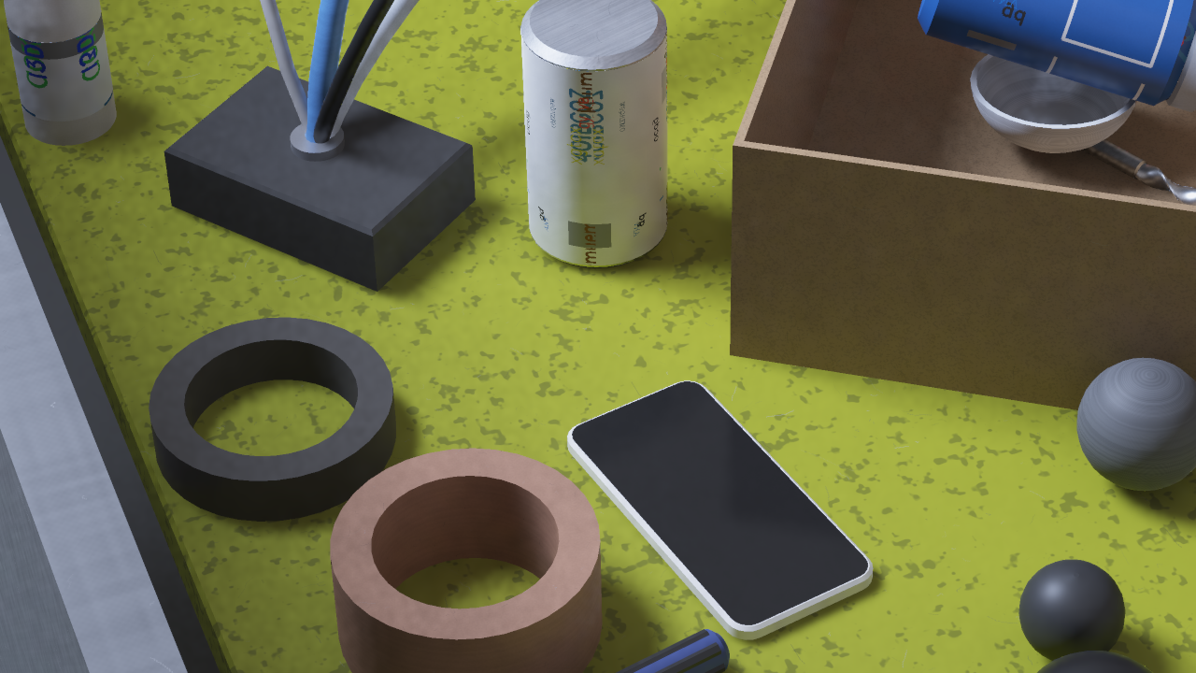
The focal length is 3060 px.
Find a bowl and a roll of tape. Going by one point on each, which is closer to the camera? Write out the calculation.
Bowl: pixel (1045, 107), depth ≈ 150.1 cm
Roll of tape: pixel (462, 524), depth ≈ 128.3 cm
Depths: 128.3 < 150.1
Answer: roll of tape
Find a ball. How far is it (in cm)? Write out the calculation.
Position in the image: (1140, 423)
Opposite edges: (1136, 358), (1136, 490)
Apparent size = 490 − 358 = 132 px
Actual size ≈ 5.6 cm
Depth = focal length × actual size ÷ apparent size = 3060 × 5.6 ÷ 132 = 129.8 cm
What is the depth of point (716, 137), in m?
1.51
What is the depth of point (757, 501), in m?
1.31
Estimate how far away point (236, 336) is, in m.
1.37
